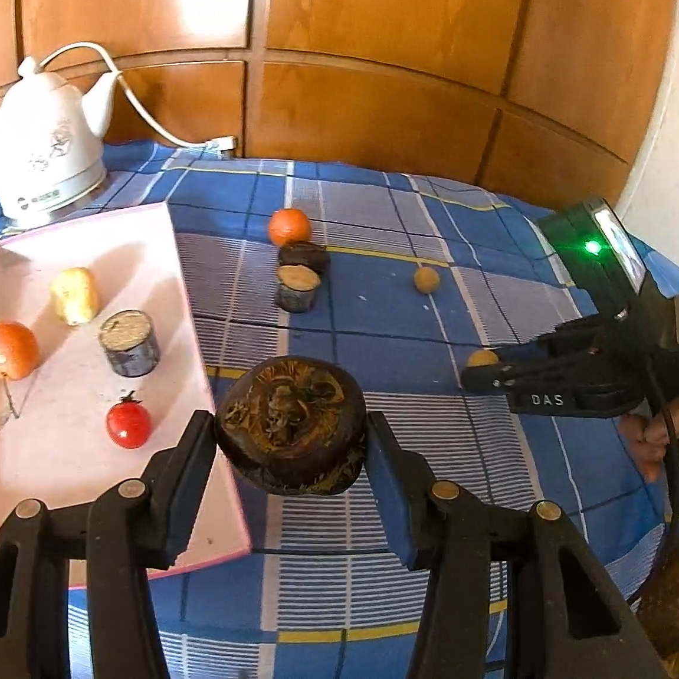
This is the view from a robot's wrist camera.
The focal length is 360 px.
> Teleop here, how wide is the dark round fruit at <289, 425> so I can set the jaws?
Around 46 millimetres
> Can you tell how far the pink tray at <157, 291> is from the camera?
Around 272 millimetres
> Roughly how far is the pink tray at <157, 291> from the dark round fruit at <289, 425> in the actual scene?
Around 206 millimetres
